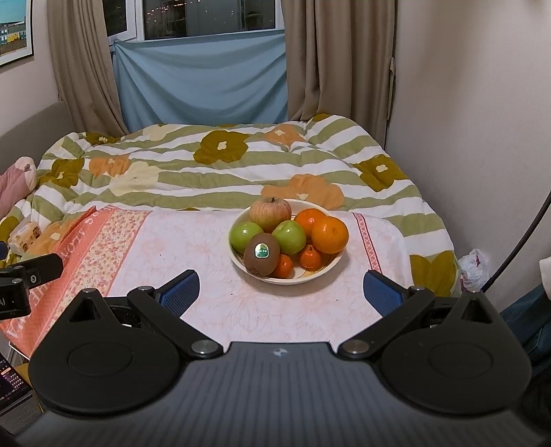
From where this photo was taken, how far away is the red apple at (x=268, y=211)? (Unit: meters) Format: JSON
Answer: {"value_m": 0.427}
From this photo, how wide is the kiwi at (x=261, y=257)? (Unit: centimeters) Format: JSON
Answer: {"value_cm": 4.8}
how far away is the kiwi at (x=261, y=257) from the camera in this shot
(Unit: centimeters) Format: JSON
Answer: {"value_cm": 34.4}
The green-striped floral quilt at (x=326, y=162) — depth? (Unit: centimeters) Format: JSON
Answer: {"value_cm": 98.5}
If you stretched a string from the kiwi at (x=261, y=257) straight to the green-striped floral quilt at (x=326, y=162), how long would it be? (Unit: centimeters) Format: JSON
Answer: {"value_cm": 72.2}
